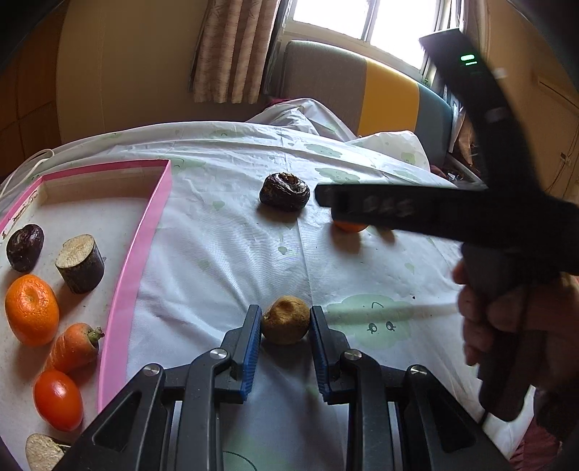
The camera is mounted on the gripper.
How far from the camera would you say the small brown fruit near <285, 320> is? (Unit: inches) approximately 4.2 in
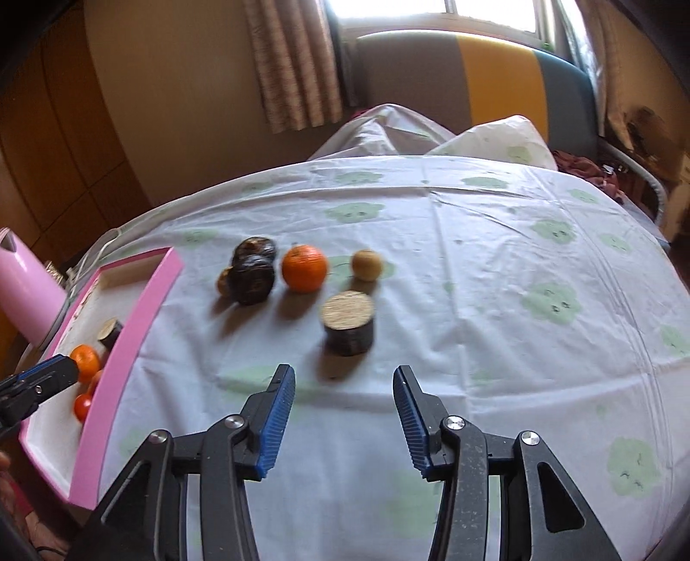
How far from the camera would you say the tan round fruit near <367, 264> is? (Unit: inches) approximately 8.0 in
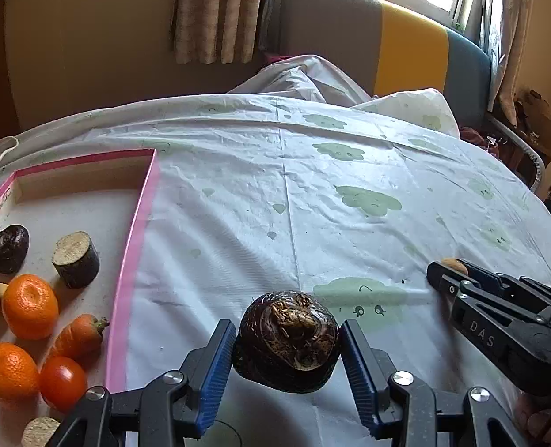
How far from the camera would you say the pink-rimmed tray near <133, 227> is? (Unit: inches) approximately 6.1 in
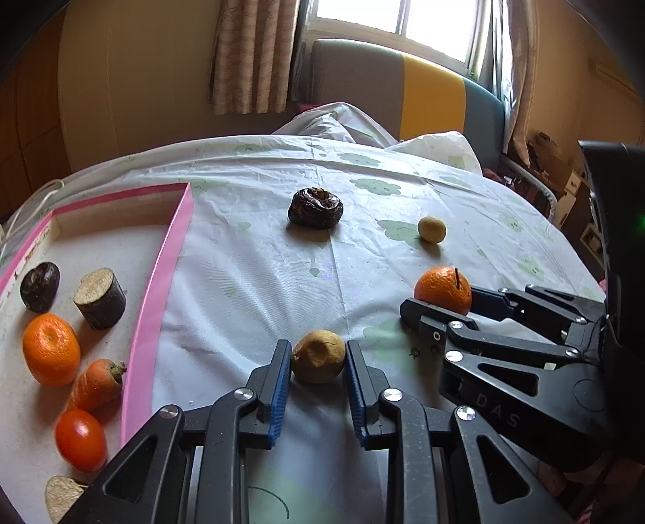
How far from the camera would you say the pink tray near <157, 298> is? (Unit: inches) approximately 4.6 in
